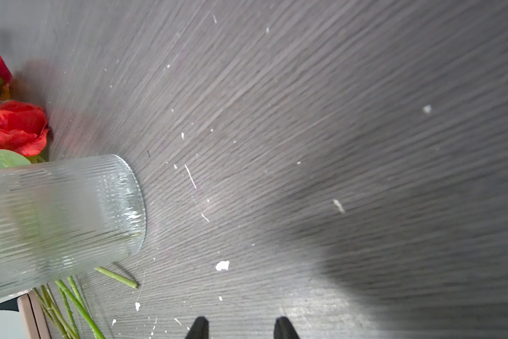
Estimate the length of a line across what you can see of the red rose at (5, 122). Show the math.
Actual span ≈ 5.6 cm
Edge pixels: (2, 148), (9, 101)
Span in the image = √((9 - 2)² + (148 - 101)²) = 48 px
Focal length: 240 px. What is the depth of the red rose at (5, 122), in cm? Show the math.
Distance from the camera = focal length × actual span / span in the image = 240 × 5.6 / 48 = 28.0 cm
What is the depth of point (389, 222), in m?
0.087
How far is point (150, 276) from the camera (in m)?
0.206
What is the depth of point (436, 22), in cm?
7.1
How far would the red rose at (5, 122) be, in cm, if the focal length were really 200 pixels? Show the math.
Distance from the camera = focal length × actual span / span in the image = 200 × 5.6 / 48 = 23.3 cm
